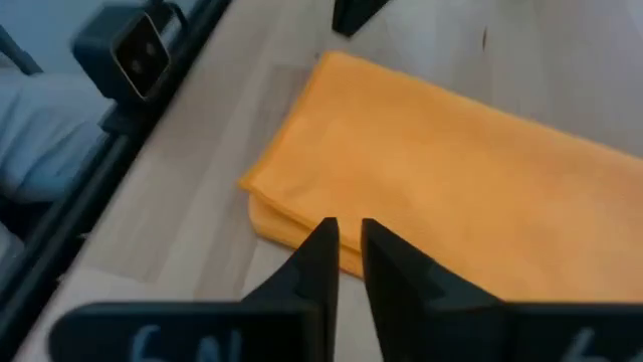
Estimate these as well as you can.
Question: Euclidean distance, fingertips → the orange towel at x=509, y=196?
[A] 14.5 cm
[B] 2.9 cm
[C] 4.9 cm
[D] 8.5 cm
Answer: A

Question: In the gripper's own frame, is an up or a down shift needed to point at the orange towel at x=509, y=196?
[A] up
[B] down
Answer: B

